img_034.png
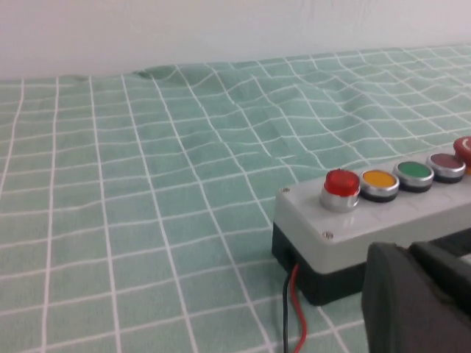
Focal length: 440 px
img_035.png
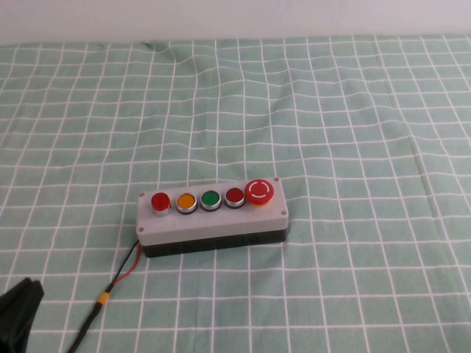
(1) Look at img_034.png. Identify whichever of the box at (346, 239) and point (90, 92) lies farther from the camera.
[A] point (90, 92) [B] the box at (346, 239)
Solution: [A] point (90, 92)
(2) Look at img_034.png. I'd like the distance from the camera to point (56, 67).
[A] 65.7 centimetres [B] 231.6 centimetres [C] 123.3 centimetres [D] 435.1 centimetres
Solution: [A] 65.7 centimetres
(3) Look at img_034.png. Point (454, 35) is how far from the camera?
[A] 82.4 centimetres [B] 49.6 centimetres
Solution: [A] 82.4 centimetres
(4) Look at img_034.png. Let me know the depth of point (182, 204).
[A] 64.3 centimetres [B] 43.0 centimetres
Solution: [B] 43.0 centimetres
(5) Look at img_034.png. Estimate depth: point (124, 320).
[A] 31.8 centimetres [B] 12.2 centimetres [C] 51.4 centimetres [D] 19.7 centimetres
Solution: [A] 31.8 centimetres
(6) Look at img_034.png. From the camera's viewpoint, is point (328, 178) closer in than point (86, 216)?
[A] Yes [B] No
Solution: [A] Yes
